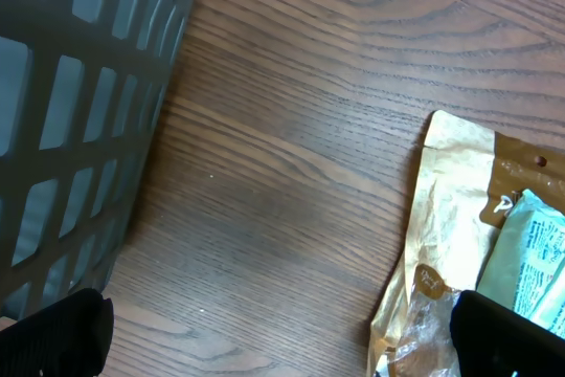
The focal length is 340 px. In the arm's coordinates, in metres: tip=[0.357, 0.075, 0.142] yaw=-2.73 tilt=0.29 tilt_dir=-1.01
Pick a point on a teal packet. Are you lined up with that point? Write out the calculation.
Teal packet: at (542, 272)
Spot straight below the gripper: (278, 202)
Offset right in the picture: about 0.153 m
Offset up in the picture: about -0.029 m
Picture right, in the arm's axes = (cos(yaw), sin(yaw)) = (cos(-2.73), sin(-2.73)) = (-0.916, -0.400)
Picture up, in the arm's axes = (-sin(yaw), cos(yaw)) = (0.400, -0.916)
Move = offset right * picture right + offset up * picture up = 0.153 * (-0.916, -0.400) + (-0.029) * (0.400, -0.916) = (-0.152, -0.035) m
Goal = tip + move = (0.357, 0.075) + (-0.152, -0.035) = (0.205, 0.040) m
Distance to move = sqrt((-0.152)^2 + (-0.035)^2) = 0.156 m
Lined up (within 0.02 m)? 0.156 >= 0.02, so no
